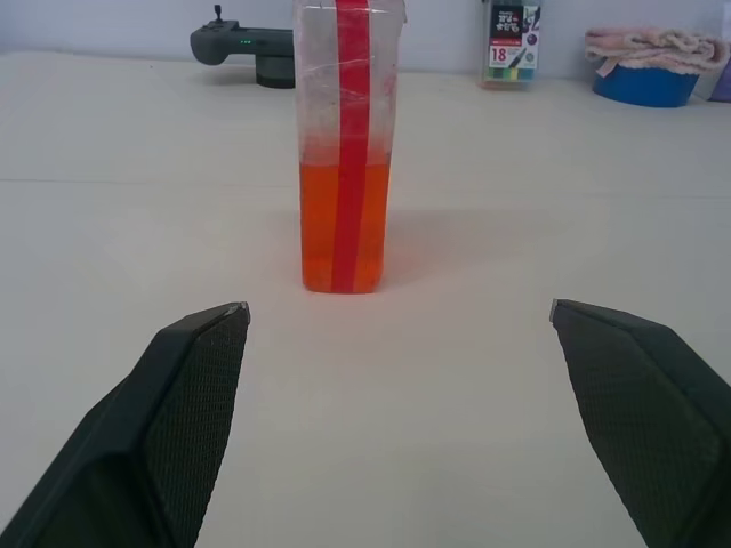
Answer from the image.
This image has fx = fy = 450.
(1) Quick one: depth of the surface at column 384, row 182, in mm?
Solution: 206 millimeters.
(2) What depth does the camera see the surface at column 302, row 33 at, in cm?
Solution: 17.2 centimeters.
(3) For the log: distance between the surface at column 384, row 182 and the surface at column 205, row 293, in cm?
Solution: 10.7 centimeters.
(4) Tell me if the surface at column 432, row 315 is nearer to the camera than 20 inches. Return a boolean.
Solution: True
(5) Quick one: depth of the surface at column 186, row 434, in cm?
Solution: 6.8 centimeters.
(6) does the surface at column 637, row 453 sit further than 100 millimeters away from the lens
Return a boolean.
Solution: False
